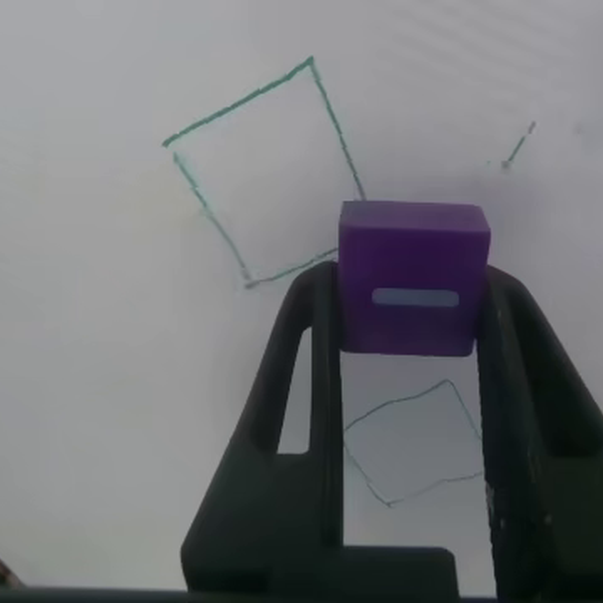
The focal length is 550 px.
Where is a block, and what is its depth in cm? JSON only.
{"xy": [412, 245], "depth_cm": 10.4}
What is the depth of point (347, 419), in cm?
19.8
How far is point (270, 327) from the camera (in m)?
0.177
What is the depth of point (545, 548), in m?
0.065
